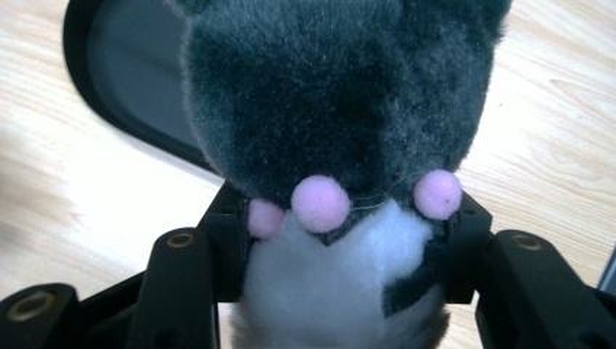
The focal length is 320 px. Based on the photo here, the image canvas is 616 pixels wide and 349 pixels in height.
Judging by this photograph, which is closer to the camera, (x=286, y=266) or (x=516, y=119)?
(x=286, y=266)

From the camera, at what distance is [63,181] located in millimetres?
285

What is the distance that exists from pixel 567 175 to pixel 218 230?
342 millimetres

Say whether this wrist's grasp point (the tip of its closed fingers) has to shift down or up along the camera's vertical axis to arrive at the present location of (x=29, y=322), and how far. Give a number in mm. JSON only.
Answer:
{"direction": "down", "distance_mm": 17}

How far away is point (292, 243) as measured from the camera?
76mm

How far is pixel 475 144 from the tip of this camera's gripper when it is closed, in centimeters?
23.1

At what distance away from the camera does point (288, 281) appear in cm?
7.5

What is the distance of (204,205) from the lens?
288 millimetres

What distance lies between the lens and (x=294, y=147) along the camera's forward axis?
0.071 metres

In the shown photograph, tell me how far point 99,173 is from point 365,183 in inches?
11.60

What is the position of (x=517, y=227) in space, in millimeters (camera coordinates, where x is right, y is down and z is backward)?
(196, 50, -293)

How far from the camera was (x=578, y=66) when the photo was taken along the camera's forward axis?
0.287 metres

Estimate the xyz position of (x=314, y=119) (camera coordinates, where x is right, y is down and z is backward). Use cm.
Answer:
(0.2, -1.2, -6.9)

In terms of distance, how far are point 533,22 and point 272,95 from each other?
328 mm

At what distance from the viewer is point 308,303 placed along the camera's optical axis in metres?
0.073

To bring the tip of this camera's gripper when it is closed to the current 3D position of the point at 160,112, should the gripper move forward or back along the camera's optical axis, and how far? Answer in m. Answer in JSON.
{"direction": "forward", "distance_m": 0.168}

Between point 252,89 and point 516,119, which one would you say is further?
point 516,119

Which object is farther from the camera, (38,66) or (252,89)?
(38,66)

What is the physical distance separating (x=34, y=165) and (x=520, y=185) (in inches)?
17.58

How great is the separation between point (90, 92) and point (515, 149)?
0.382 meters

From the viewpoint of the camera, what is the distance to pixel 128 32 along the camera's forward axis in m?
0.276

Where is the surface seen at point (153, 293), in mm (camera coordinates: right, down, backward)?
(-27, 21, -55)

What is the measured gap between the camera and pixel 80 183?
0.286 metres

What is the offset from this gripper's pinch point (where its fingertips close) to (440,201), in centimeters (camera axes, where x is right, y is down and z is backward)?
(2.2, 0.0, 4.0)

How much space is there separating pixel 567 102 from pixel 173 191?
0.370 metres
